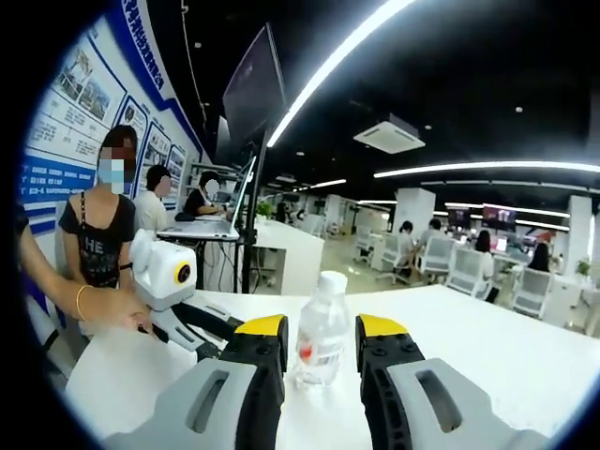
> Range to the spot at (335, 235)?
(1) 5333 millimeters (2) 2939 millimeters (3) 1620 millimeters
(1) 5333 millimeters
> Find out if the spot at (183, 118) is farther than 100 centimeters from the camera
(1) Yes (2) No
(1) Yes
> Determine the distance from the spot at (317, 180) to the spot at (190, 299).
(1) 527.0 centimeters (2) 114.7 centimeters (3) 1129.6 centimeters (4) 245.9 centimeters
(1) 527.0 centimeters
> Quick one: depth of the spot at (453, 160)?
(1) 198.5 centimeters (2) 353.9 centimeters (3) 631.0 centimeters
(2) 353.9 centimeters
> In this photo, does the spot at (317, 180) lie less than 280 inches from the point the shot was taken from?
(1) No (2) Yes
(2) Yes
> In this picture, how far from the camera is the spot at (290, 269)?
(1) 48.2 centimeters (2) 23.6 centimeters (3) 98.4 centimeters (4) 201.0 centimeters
(4) 201.0 centimeters
